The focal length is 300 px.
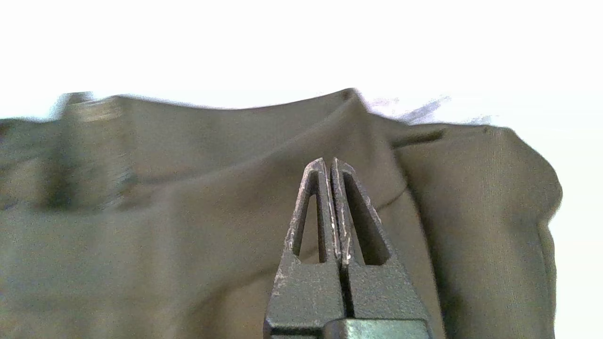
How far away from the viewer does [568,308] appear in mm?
169

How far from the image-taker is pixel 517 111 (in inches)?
7.36

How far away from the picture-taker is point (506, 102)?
0.19 metres

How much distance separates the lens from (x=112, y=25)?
0.26m

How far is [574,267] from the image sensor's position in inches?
6.70

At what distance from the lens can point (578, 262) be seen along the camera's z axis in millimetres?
170

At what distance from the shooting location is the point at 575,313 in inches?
6.58

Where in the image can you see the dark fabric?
(188,211)

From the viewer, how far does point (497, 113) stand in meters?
0.19
